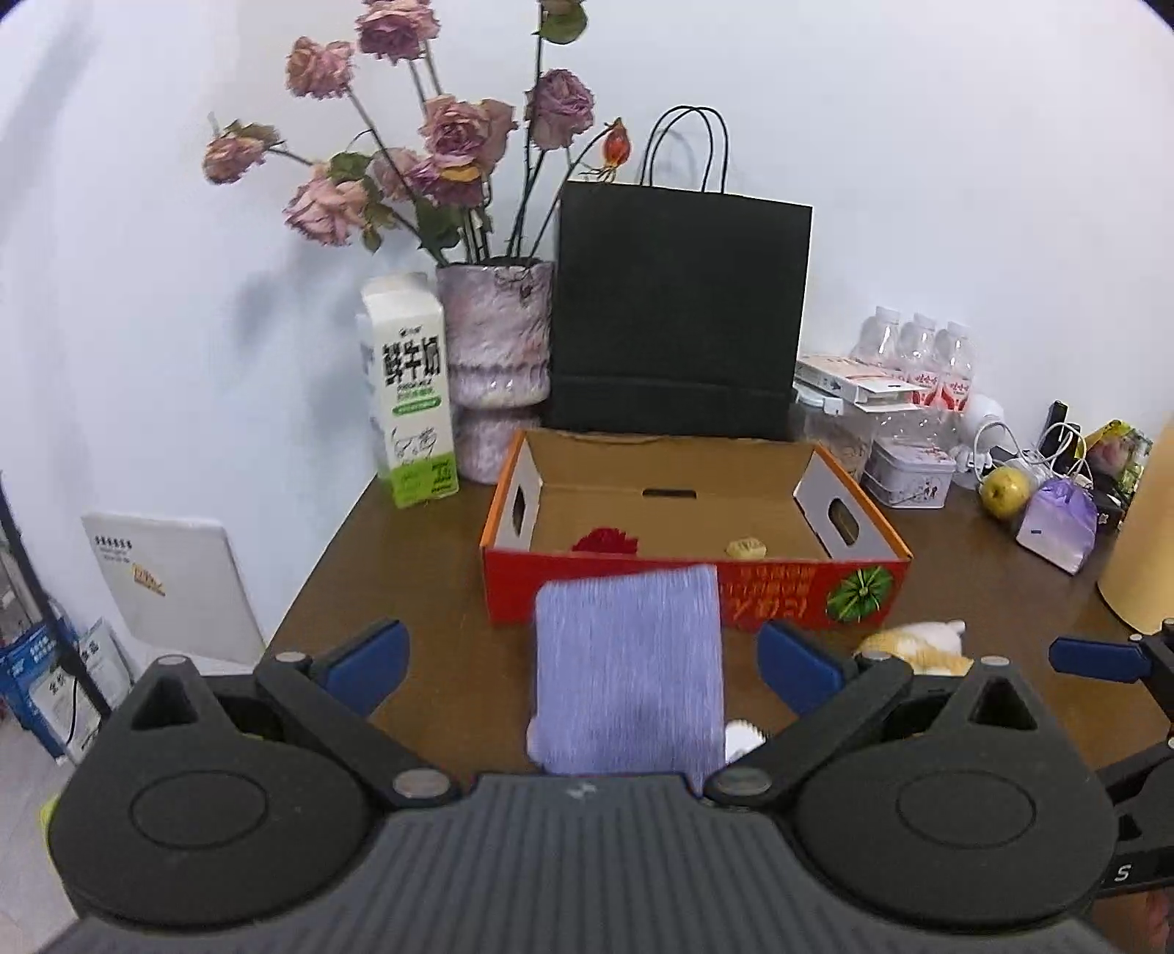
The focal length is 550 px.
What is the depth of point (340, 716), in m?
0.073
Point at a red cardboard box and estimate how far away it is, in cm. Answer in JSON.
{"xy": [682, 494], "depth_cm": 59.2}
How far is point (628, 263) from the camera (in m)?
0.501
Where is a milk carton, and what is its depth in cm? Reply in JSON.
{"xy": [401, 329], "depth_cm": 47.4}
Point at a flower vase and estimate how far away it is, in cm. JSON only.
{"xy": [495, 306], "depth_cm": 50.0}
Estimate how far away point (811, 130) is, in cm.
50.8
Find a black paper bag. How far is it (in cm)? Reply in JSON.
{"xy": [679, 293], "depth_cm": 51.1}
